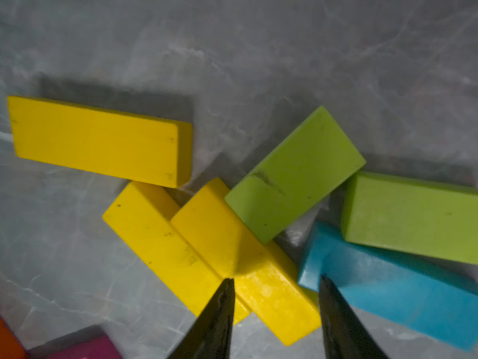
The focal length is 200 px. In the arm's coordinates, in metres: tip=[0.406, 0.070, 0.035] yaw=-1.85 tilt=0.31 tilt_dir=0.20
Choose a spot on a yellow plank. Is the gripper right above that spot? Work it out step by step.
Yellow plank: at (141, 211)
Where the gripper would land: (271, 279)
Offset right in the image ≈ -0.070 m
Offset up in the image ≈ 0.030 m
Image right, in the arm's axes = (cos(yaw), sin(yaw)) = (cos(-1.85), sin(-1.85)) = (-0.276, -0.961)
Image up, in the arm's axes = (-sin(yaw), cos(yaw)) = (0.961, -0.276)
Move = offset right × image right + offset up × image up = -0.070 × (-0.276, -0.961) + 0.030 × (0.961, -0.276) = (0.048, 0.059) m
Target = tip + move = (0.406, 0.070) + (0.048, 0.059) = (0.454, 0.129) m
Distance to move = √(0.048² + 0.059²) = 0.076 m
Lined up (within 0.02 m)? 0.076 ≥ 0.02, so no
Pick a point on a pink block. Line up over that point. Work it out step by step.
Pink block: at (99, 348)
Where the gripper would land: (271, 279)
Offset right in the image ≈ -0.122 m
Offset up in the image ≈ -0.069 m
Image right, in the arm's axes = (cos(yaw), sin(yaw)) = (cos(-1.85), sin(-1.85)) = (-0.276, -0.961)
Image up, in the arm's axes = (-sin(yaw), cos(yaw)) = (0.961, -0.276)
Move = offset right × image right + offset up × image up = -0.122 × (-0.276, -0.961) + (-0.069) × (0.961, -0.276) = (-0.033, 0.136) m
Target = tip + move = (0.406, 0.070) + (-0.033, 0.136) = (0.373, 0.206) m
Distance to move = √((-0.033)² + 0.136²) = 0.140 m
Lined up before moving (within 0.02 m)? 0.140 ≥ 0.02, so no
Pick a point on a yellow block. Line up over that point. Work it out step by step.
Yellow block: at (137, 147)
Where the gripper would land: (271, 279)
Offset right in the image ≈ -0.068 m
Offset up in the image ≈ 0.062 m
Image right, in the arm's axes = (cos(yaw), sin(yaw)) = (cos(-1.85), sin(-1.85)) = (-0.276, -0.961)
Image up, in the arm's axes = (-sin(yaw), cos(yaw)) = (0.961, -0.276)
Move = offset right × image right + offset up × image up = -0.068 × (-0.276, -0.961) + 0.062 × (0.961, -0.276) = (0.078, 0.048) m
Target = tip + move = (0.406, 0.070) + (0.078, 0.048) = (0.484, 0.118) m
Distance to move = √(0.078² + 0.048²) = 0.092 m
Lined up before moving (within 0.02 m)? 0.092 ≥ 0.02, so no
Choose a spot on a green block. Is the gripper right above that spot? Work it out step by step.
Green block: at (314, 160)
Where the gripper would land: (271, 279)
Offset right in the image ≈ 0.019 m
Offset up in the image ≈ 0.057 m
Image right, in the arm's axes = (cos(yaw), sin(yaw)) = (cos(-1.85), sin(-1.85)) = (-0.276, -0.961)
Image up, in the arm's axes = (-sin(yaw), cos(yaw)) = (0.961, -0.276)
Move = offset right × image right + offset up × image up = 0.019 × (-0.276, -0.961) + 0.057 × (0.961, -0.276) = (0.050, -0.034) m
Target = tip + move = (0.406, 0.070) + (0.050, -0.034) = (0.456, 0.036) m
Distance to move = √(0.050² + (-0.034)²) = 0.060 m
Lined up (within 0.02 m)? 0.060 ≥ 0.02, so no
